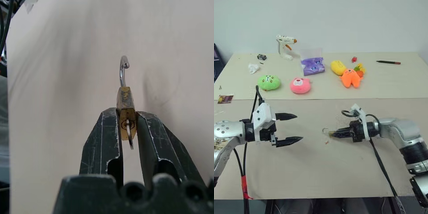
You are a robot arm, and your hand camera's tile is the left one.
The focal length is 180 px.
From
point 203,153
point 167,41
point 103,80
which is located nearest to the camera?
point 203,153

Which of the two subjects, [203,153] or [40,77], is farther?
[40,77]

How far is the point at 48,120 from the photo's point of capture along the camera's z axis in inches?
7.90

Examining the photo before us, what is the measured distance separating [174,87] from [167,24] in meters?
0.058

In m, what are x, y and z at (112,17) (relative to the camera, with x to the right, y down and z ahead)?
(0.006, -0.097, 0.190)

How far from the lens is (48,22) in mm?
309

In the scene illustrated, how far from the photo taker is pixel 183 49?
123mm

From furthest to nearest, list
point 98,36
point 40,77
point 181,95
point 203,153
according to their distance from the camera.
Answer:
point 40,77 > point 98,36 > point 181,95 > point 203,153

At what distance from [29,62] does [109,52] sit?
0.185 meters

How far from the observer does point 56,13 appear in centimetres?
29.8

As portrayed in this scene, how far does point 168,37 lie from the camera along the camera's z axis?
0.135 metres

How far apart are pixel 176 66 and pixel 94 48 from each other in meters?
0.099

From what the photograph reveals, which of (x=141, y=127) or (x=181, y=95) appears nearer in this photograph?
(x=141, y=127)

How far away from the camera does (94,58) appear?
186mm

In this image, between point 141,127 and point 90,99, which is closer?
point 141,127

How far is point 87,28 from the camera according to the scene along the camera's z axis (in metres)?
0.215

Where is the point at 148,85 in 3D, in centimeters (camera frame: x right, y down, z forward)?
(3.2, -1.6, 13.2)

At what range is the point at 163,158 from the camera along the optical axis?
0.202ft

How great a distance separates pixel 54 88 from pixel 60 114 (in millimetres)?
44

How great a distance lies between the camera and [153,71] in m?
0.134

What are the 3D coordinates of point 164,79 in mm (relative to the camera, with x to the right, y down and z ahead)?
(42, -20, 125)

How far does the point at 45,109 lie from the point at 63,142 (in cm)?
6.4

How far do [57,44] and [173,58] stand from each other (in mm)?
185
